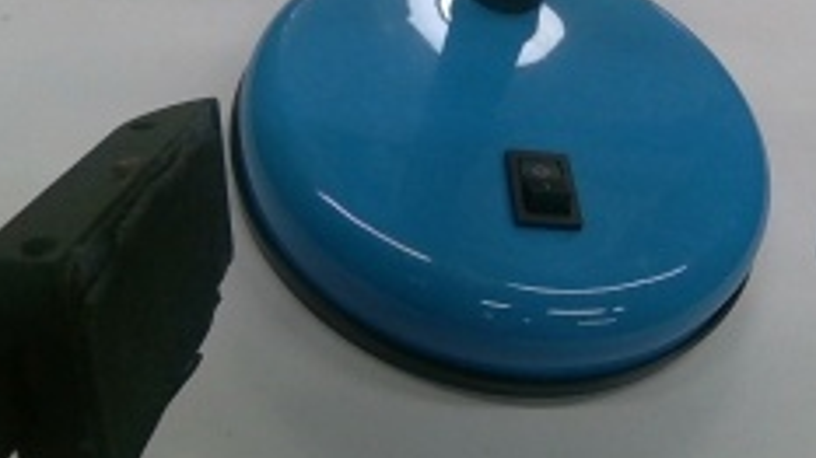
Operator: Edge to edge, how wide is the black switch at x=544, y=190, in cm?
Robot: The black switch at x=544, y=190: about 1.4 centimetres.
